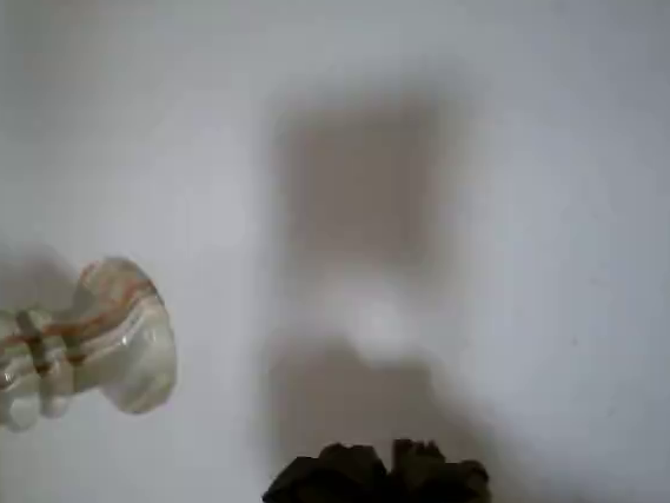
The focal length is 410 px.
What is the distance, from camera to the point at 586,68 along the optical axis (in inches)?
3.92

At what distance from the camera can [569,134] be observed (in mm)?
103

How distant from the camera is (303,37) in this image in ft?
0.436

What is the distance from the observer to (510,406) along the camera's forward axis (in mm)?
118

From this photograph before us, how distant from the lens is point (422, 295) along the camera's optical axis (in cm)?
12.6

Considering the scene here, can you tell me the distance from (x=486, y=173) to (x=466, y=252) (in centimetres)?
2.1

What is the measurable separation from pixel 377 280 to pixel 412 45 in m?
0.066

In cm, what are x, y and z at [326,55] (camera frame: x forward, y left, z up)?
(13.0, 0.3, 5.9)

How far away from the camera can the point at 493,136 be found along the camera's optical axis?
0.111 metres

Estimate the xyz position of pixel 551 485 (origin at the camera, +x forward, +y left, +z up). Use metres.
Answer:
(0.115, -0.060, -0.065)

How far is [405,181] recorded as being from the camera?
0.123 metres

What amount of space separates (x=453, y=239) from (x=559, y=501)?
0.078 metres

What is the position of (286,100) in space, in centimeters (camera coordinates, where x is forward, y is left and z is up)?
(13.9, 1.6, 5.0)

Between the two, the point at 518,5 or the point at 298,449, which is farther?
the point at 298,449

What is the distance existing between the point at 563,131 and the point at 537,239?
0.083 feet

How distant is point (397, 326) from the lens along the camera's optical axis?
13.1 cm

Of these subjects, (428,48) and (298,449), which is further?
(298,449)

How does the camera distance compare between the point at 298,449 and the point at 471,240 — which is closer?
the point at 471,240

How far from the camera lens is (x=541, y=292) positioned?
110 millimetres

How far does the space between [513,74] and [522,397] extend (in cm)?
8.3

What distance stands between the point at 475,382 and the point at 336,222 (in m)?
0.065
